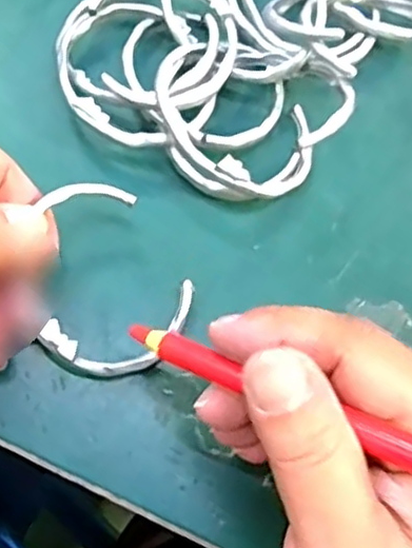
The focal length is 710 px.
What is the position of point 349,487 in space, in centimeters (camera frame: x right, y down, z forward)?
(3.4, 5.1, 17.5)

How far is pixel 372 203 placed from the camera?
11.03 inches

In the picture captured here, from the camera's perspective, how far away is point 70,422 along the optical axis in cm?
24.5

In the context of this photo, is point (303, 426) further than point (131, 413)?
No

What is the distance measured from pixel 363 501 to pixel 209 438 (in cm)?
8.1

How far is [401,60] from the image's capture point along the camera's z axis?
301 mm

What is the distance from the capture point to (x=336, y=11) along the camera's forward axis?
0.960 ft

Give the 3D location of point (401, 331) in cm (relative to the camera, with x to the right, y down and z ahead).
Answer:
(7.1, 2.1, 26.7)

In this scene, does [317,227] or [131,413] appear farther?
[317,227]

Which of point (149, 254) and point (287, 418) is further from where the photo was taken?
point (149, 254)

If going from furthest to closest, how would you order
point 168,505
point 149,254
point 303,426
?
point 149,254
point 168,505
point 303,426

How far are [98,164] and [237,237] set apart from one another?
0.199 feet

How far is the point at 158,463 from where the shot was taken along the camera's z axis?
0.24 m

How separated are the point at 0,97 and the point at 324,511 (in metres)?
0.20

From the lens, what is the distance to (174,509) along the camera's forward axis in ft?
0.79

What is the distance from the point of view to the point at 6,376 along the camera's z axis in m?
0.25

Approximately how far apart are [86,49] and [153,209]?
75mm

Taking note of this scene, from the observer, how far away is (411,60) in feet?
0.99

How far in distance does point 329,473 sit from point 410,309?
11.1cm

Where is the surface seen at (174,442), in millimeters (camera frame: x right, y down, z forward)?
(-11, 58, 247)

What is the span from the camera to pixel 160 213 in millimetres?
272

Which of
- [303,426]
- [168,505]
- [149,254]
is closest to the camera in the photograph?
[303,426]

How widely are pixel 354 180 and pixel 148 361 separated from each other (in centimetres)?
10.8
